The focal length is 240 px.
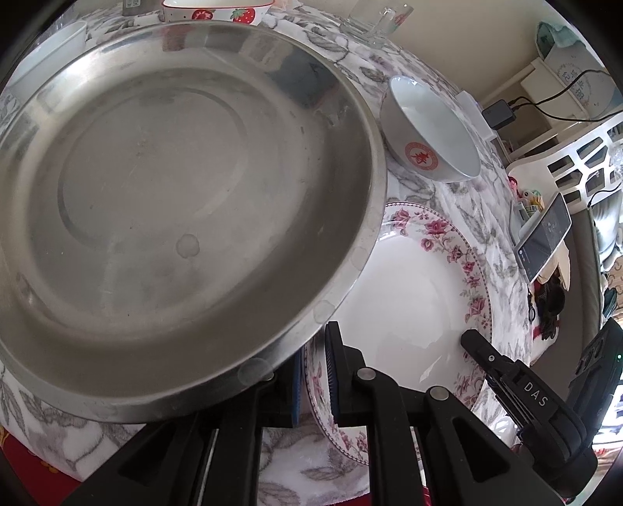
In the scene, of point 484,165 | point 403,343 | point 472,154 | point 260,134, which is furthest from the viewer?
point 484,165

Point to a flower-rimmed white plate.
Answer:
(409,292)

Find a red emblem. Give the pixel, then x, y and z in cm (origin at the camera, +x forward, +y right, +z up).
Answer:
[422, 156], at (14.6, 8.1, 8.0)

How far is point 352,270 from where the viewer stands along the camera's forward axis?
79mm

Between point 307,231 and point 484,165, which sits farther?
point 484,165

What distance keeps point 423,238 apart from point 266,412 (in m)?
0.159

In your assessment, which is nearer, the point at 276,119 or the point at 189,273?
the point at 189,273

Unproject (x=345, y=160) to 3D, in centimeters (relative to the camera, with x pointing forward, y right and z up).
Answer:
(10.7, 1.7, 5.2)

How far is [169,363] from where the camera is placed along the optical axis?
0.061 meters

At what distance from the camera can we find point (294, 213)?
0.357 feet

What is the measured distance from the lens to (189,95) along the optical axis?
105mm

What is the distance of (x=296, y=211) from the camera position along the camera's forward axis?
0.358 ft

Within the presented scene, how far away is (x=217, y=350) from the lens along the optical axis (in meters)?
0.066

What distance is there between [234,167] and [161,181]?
0.037 meters

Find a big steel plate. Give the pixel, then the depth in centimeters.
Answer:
[175, 214], 9.2 centimeters

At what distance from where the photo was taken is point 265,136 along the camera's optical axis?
11.6cm

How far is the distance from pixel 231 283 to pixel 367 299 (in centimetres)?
8.6

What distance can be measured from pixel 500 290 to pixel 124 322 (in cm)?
34.7

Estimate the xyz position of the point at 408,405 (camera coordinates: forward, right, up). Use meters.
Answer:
(0.065, 0.033, -0.046)

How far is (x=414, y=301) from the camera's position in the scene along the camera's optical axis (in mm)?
160
